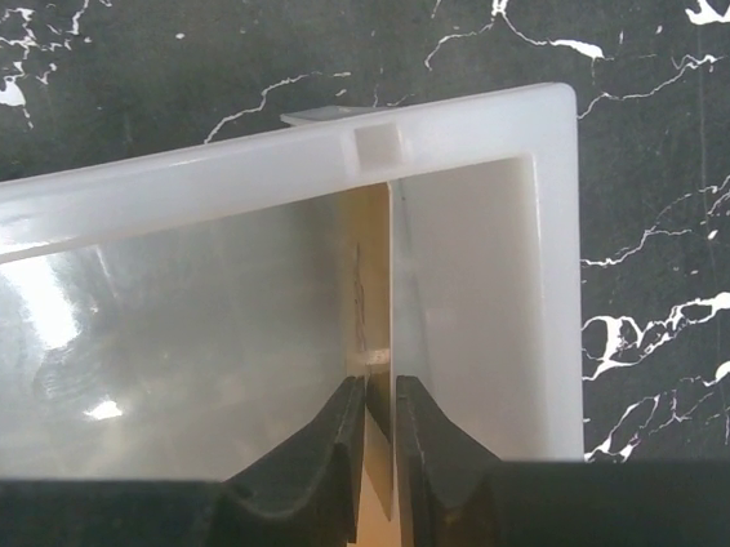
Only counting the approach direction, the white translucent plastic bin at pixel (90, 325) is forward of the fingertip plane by 1.9 cm.
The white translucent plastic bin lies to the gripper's left.
